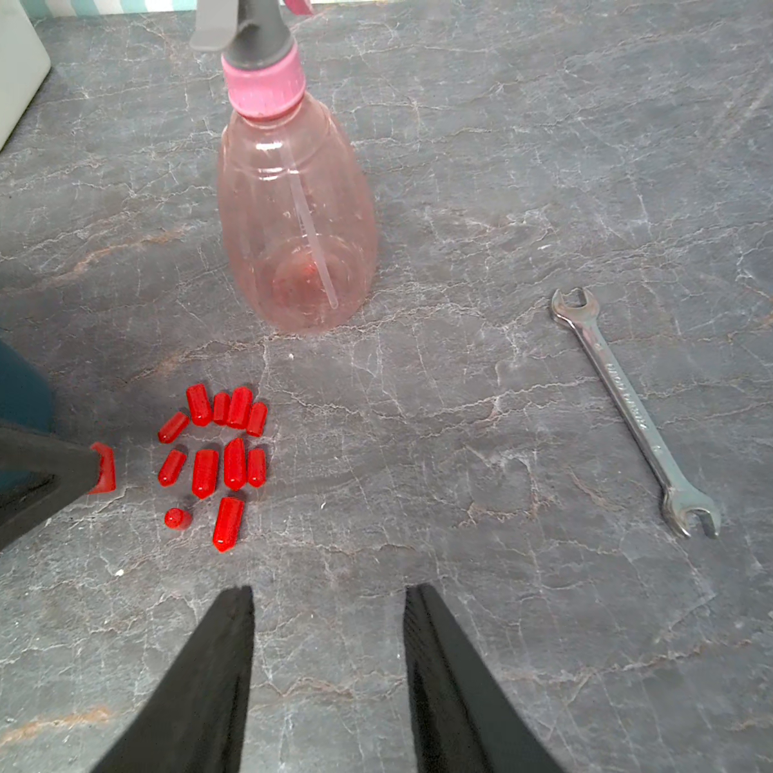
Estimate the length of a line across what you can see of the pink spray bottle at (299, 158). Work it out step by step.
True size ≈ 6.3 cm
Edge pixels: (217, 172), (352, 150)
Apparent size = √((352 - 217)² + (172 - 150)²) = 137 px
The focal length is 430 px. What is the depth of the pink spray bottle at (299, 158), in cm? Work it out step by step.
Depth = focal length × true size / apparent size = 430 × 6.3 / 137 = 19.8 cm
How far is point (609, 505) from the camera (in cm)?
21.3
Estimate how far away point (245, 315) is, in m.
0.28
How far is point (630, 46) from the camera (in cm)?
35.8
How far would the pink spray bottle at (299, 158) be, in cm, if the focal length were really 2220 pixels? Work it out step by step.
Depth = focal length × true size / apparent size = 2220 × 6.3 / 137 = 102.1 cm
